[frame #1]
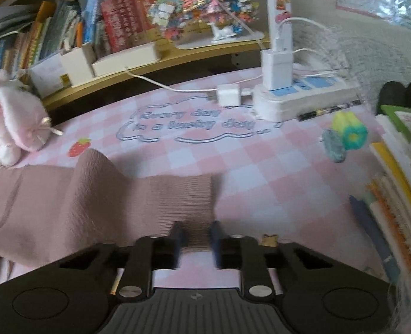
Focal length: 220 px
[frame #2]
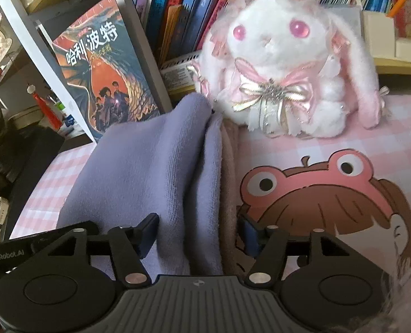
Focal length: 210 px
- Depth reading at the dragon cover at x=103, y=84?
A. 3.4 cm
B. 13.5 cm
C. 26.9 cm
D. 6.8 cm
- C.
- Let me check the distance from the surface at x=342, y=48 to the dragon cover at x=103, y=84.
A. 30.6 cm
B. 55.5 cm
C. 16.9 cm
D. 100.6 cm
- A.
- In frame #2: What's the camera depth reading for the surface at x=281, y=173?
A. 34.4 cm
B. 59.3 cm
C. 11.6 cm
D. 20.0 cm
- D.
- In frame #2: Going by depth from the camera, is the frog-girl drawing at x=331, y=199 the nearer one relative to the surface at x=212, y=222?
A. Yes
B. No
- B.
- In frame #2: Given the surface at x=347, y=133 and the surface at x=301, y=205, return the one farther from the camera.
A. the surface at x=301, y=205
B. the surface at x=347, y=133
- B.
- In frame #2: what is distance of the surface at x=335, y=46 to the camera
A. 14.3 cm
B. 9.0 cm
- A.
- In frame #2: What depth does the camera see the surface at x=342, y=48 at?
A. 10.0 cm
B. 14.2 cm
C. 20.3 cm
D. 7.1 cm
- B.
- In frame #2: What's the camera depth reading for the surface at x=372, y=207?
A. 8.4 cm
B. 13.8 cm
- B.
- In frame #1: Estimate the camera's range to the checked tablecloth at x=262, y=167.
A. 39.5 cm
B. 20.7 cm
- B.
